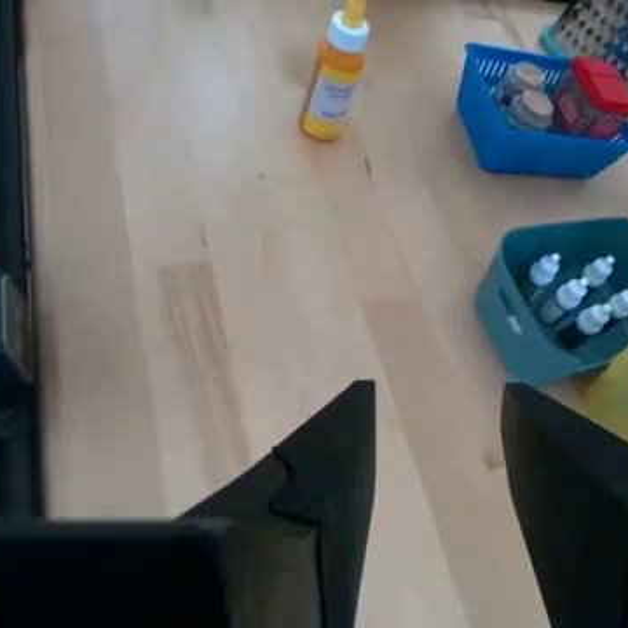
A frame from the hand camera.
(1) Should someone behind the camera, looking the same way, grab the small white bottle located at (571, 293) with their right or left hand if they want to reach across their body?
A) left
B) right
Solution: A
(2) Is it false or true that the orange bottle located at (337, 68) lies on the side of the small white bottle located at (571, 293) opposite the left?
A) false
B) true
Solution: A
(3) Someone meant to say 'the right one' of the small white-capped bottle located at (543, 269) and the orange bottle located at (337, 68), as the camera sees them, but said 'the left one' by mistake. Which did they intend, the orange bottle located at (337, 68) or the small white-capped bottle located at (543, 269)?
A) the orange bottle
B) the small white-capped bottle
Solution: B
